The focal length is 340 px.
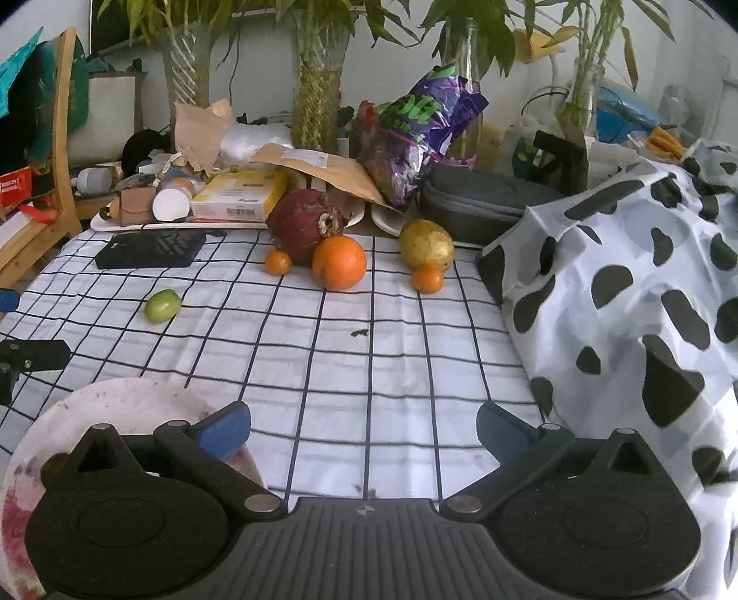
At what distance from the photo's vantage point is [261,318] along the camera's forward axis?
300mm

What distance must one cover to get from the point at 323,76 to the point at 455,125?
0.674 feet

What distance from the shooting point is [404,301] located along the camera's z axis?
1.084ft

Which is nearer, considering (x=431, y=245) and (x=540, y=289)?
(x=540, y=289)

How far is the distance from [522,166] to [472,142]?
0.091 meters

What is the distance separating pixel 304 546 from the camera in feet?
0.149

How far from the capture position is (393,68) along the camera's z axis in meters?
0.797

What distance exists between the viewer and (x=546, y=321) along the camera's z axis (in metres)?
0.269

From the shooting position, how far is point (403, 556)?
0.044 meters

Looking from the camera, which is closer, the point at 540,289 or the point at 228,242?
the point at 540,289

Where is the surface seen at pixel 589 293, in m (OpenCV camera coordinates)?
(0.203, -0.025, 0.265)

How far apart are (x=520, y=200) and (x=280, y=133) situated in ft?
1.256

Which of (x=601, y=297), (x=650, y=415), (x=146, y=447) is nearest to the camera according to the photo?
(x=146, y=447)

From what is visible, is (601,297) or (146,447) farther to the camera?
(601,297)

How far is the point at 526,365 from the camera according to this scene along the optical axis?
0.889 ft

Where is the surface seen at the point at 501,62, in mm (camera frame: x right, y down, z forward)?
(216, -413, 403)

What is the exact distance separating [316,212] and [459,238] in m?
0.171

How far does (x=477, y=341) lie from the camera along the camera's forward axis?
11.65 inches

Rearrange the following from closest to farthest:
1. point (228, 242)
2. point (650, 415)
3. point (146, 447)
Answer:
point (146, 447) → point (650, 415) → point (228, 242)

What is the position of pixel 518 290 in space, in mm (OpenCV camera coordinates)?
(151, -31, 317)

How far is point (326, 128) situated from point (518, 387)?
44.8cm

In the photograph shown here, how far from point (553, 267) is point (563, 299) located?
0.036 metres

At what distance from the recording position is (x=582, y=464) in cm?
7.2
